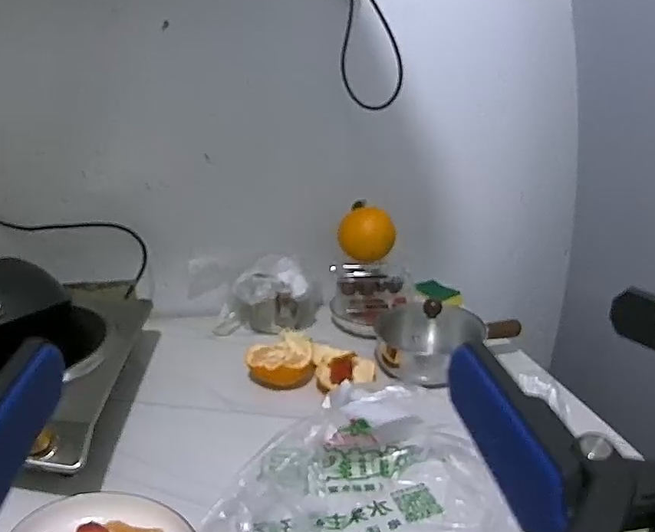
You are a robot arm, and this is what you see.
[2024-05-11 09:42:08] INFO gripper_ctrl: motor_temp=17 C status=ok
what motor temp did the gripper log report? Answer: 17 C
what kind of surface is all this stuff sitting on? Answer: It's a white countertop or table pushed up against a plain, pale wall.
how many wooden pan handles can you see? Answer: There is one wooden handle in view.
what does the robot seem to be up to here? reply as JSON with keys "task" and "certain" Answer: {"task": "possibly handling or tidying items on a cluttered kitchen counter", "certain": false}
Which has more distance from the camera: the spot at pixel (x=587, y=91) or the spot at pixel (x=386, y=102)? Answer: spot at pixel (x=386, y=102)
